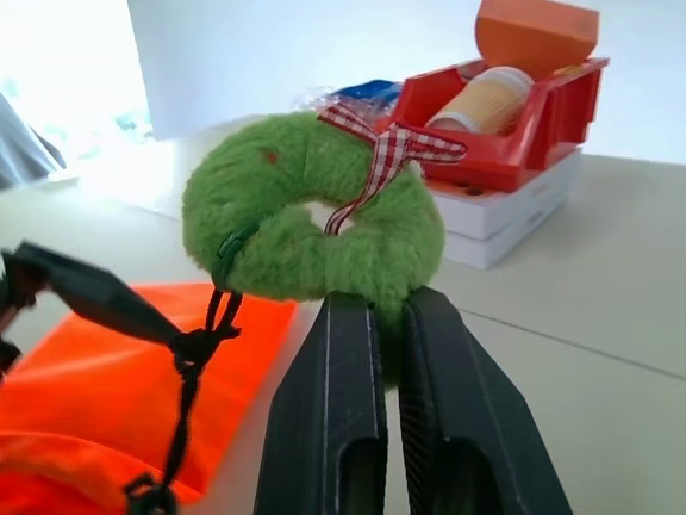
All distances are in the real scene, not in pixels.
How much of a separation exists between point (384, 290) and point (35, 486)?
20.0 cm

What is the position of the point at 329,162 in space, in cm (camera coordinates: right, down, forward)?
(-0.3, -2.2, 10.8)

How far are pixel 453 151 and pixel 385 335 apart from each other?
0.05 metres

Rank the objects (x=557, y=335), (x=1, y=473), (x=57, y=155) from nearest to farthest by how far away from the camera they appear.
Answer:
(x=1, y=473)
(x=557, y=335)
(x=57, y=155)

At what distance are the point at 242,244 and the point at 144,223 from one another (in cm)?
46.8

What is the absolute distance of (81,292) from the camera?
17.0 cm

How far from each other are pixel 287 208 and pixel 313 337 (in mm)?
41

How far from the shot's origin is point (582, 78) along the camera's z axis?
1.359 ft

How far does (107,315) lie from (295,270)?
108mm

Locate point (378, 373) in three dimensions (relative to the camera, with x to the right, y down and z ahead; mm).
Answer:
(5, 17, 67)

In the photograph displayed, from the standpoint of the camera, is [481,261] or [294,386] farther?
[481,261]

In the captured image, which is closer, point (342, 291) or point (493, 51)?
point (342, 291)

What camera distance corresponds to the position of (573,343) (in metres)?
0.29

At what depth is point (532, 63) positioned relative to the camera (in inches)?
16.60

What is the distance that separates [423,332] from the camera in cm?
7.6

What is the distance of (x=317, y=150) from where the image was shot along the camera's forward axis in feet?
0.36

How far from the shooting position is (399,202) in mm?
101

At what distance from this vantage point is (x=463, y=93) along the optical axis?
0.41 m

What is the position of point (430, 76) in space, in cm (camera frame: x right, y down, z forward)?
(8.1, -16.8, 44.0)

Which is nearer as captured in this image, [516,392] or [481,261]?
[516,392]

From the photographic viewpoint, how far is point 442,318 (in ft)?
0.26

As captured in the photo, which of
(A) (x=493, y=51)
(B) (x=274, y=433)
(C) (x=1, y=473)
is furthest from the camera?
(A) (x=493, y=51)

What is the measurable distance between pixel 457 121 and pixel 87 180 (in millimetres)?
565
